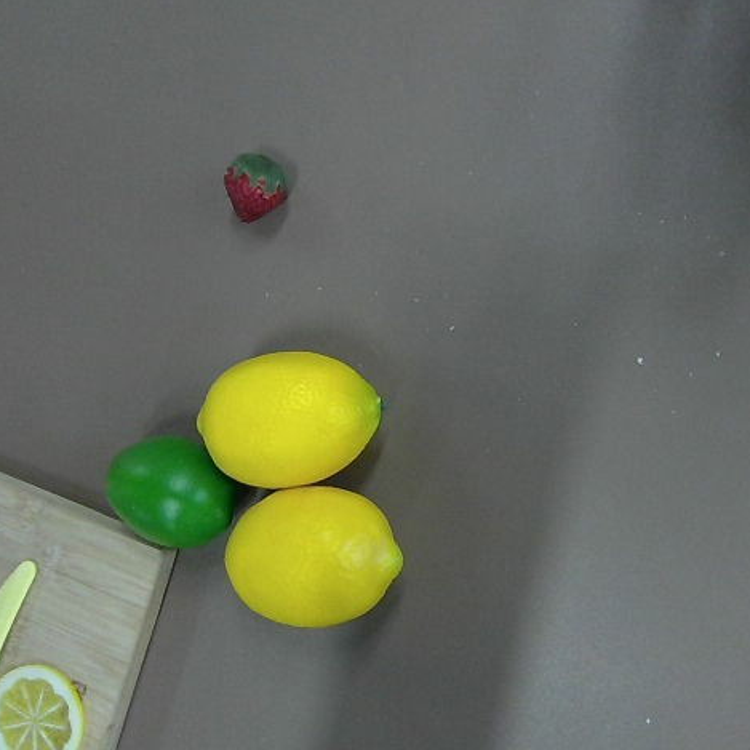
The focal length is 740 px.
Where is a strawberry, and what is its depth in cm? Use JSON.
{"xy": [253, 178], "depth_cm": 38.5}
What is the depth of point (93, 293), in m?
0.431
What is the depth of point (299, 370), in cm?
35.0
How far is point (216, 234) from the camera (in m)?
0.418
